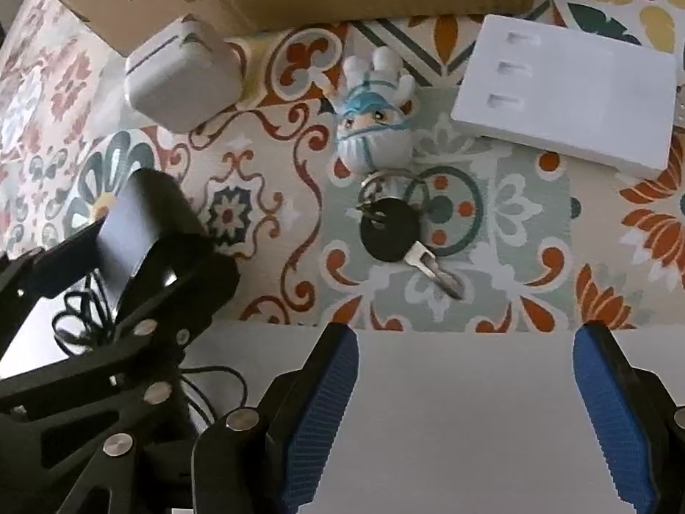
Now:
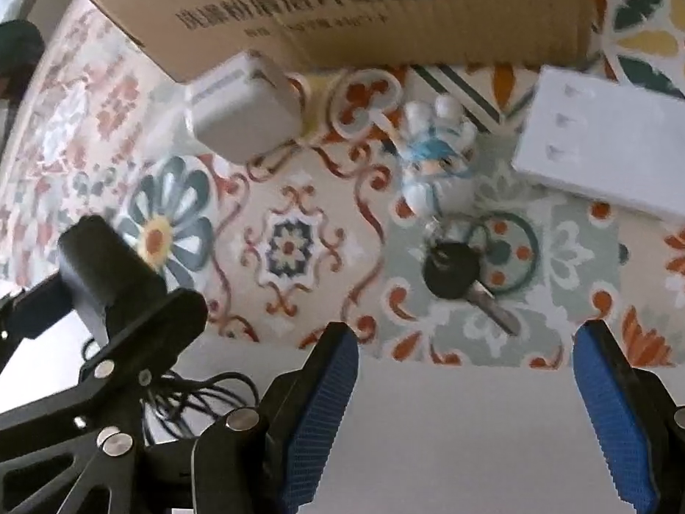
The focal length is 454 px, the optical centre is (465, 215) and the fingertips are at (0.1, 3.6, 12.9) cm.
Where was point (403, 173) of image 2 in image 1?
[338, 130]
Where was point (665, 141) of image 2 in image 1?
[618, 87]
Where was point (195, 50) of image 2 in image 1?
[135, 20]
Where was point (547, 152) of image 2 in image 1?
[489, 101]
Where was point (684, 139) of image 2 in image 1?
[638, 83]
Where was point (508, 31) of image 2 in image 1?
out of view
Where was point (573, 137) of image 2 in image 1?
[517, 85]
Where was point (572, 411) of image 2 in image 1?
[524, 380]
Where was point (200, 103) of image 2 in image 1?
[136, 71]
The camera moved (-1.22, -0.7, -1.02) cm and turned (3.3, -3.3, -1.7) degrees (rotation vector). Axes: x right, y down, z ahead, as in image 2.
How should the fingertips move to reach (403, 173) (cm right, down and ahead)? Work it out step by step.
In image 1: (338, 130)
Lens distortion: too large to triangulate
Depth ≈ 18.8 cm
Right of the camera = (x - centre x) · depth / focal length = (403 - 465) · 18.8 / 454 = -2.6 cm
Down from the camera = (y - centre y) · depth / focal length = (173 - 215) · 18.8 / 454 = -1.7 cm
From the fingertips = (right, down, depth) - fingertips = (-2.6, -1.7, 18.8) - (0.1, 3.6, 12.9) = (-2.7, -5.3, 5.9) cm
Between the fingers? no
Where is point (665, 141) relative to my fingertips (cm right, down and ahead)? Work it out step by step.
In image 1: (618, 87)
Lens distortion: too large to triangulate
Depth ≈ 15.6 cm
Right of the camera ≈ 7.5 cm
Down from the camera ≈ -2.8 cm
From the fingertips = (right, down, depth) - fingertips = (7.5, -2.8, 15.6) - (0.1, 3.6, 12.9) = (7.4, -6.4, 2.7) cm
Between the fingers? no
